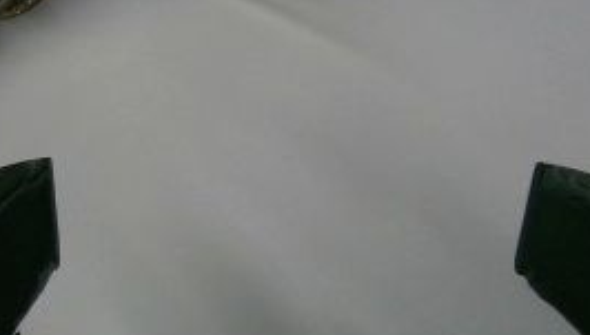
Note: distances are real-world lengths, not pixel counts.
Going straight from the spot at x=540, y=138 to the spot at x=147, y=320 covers 0.15 m.
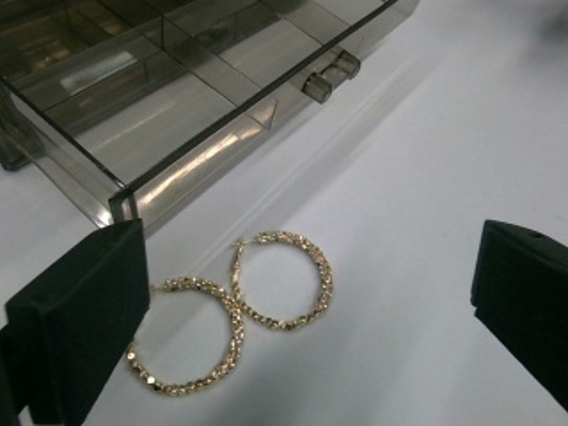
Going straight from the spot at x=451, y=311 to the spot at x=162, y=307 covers 0.13 m.
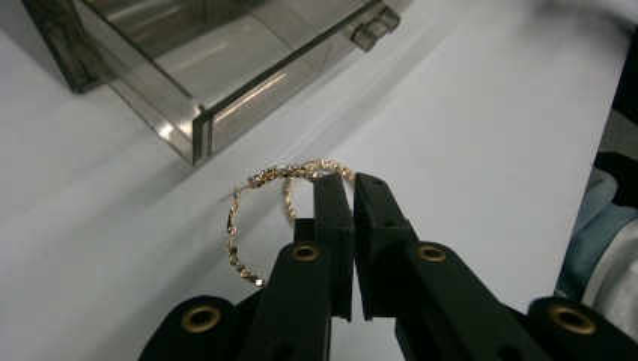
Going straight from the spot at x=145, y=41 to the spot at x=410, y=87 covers 0.17 m.
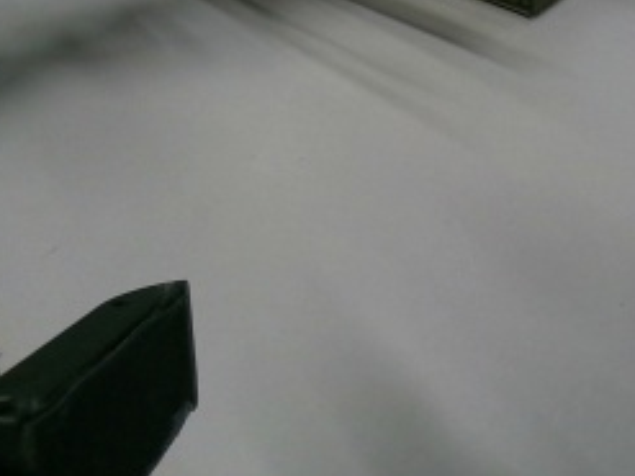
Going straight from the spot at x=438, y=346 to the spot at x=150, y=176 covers 0.16 m.
